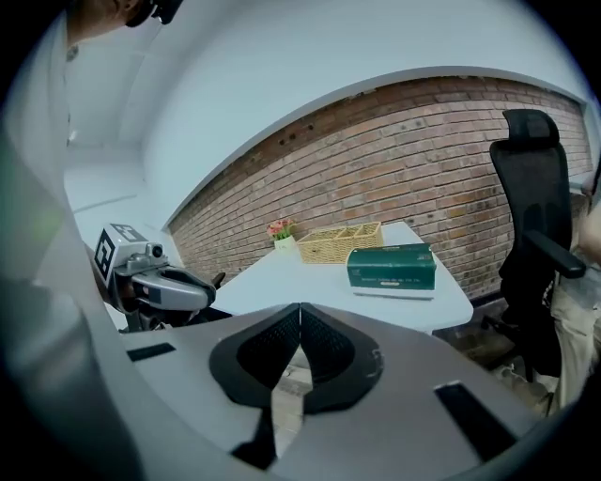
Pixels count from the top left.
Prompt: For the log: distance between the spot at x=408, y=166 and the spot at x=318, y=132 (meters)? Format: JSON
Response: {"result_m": 0.494}

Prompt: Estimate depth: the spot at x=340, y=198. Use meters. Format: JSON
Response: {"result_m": 0.737}

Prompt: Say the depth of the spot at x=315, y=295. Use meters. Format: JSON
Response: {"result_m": 0.349}

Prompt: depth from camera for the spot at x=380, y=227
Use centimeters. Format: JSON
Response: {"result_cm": 42.1}

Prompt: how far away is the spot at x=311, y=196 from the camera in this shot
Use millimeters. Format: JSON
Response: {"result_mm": 796}

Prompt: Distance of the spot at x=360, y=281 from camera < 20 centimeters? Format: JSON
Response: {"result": false}

